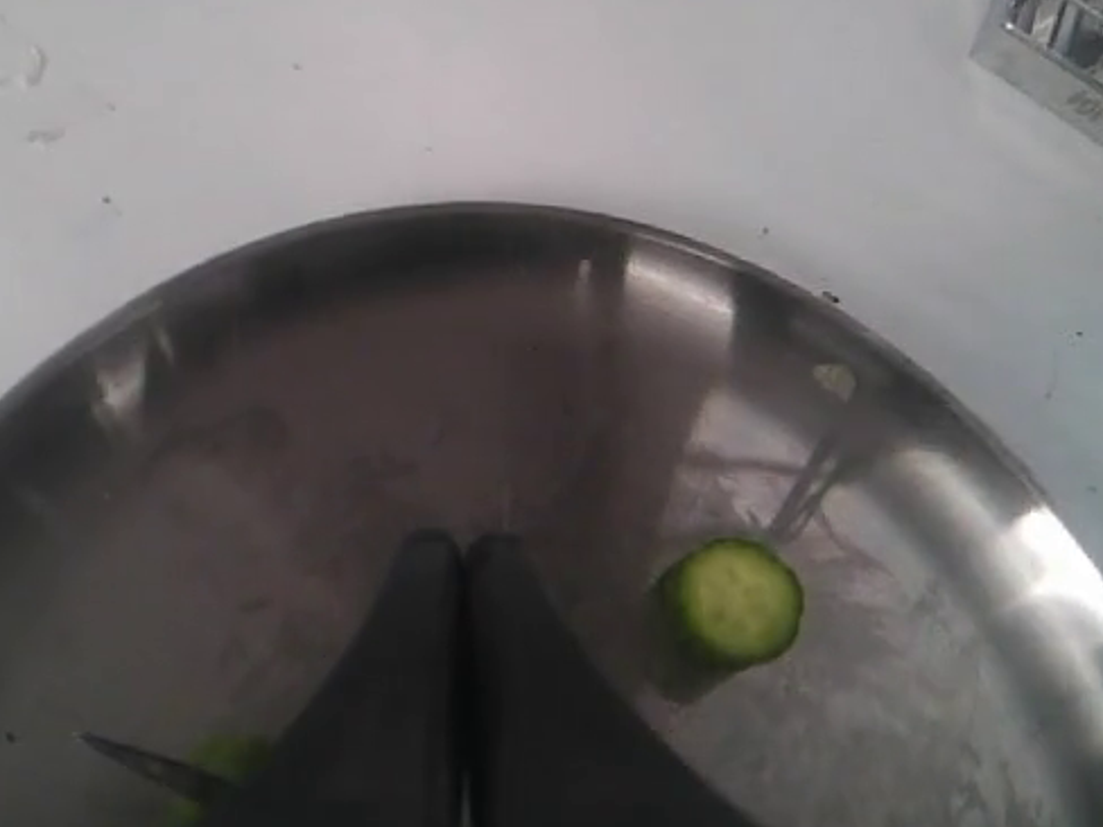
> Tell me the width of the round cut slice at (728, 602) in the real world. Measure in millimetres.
28 millimetres.
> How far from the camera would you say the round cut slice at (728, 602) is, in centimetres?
21.5 centimetres.
